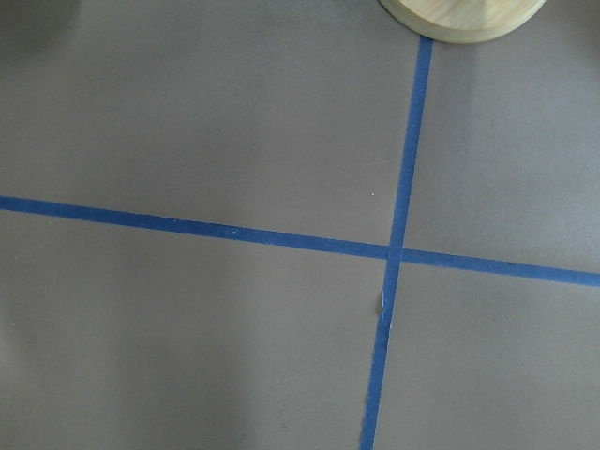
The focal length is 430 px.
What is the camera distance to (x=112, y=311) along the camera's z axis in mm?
313

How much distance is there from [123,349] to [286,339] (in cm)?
11.8

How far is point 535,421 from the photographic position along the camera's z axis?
33.0 cm

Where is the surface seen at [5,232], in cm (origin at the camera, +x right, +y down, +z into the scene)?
(-21.0, 0.6, 30.7)

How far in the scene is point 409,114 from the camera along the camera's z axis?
31.5 centimetres

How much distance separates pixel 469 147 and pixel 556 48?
0.10 metres

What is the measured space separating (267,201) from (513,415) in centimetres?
24.7

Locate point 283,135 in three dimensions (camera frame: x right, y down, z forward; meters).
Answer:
(-0.013, -0.064, 0.312)

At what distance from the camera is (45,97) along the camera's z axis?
0.30 meters

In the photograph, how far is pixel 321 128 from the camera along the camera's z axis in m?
0.31

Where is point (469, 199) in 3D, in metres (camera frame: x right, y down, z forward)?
(0.124, -0.018, 0.320)

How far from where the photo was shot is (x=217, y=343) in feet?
1.04

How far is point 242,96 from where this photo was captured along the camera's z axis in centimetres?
31.0

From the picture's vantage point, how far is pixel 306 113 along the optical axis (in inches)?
12.29

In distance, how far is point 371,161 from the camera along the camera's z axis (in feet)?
1.04

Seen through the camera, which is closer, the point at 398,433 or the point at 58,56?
the point at 58,56

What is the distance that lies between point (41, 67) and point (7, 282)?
0.15 m

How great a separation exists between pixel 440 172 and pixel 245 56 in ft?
0.54

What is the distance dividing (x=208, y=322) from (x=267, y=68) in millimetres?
188
